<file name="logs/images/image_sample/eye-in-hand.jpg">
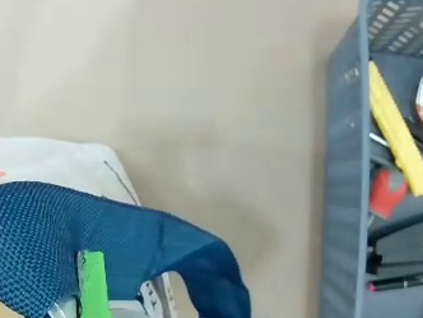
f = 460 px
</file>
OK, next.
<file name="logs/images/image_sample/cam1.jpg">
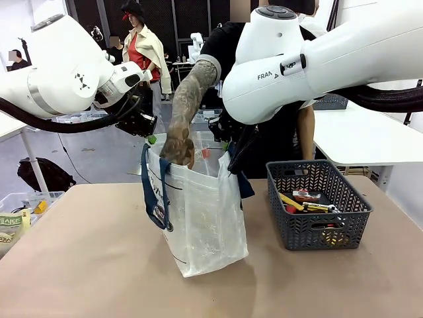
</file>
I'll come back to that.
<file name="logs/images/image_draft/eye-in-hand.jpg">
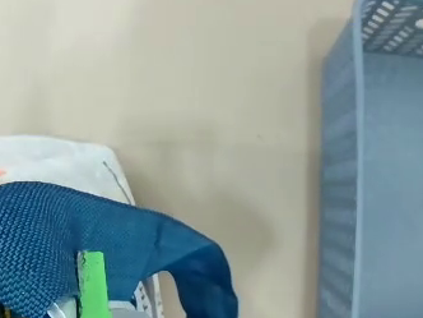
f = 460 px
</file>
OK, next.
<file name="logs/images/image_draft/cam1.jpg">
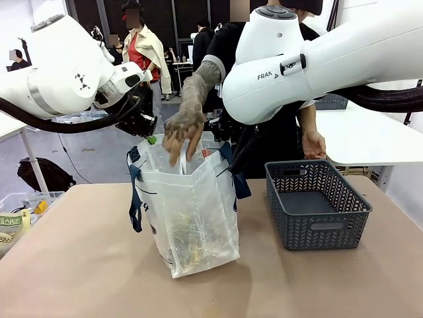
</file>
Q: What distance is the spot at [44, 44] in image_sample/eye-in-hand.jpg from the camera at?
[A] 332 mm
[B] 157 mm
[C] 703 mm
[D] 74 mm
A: [A]
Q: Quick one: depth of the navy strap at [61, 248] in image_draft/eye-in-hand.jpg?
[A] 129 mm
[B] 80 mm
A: [A]
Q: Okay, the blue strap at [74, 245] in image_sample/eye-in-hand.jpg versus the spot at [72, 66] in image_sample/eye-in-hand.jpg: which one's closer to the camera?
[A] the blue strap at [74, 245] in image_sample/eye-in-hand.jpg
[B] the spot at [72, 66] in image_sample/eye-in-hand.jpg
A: [A]
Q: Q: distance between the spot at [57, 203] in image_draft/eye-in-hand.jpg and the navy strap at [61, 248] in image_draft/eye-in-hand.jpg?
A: 17 mm
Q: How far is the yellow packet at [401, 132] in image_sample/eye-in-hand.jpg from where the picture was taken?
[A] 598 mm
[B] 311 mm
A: [B]
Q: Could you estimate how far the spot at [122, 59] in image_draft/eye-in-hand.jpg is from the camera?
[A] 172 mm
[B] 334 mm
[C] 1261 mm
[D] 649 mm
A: [B]
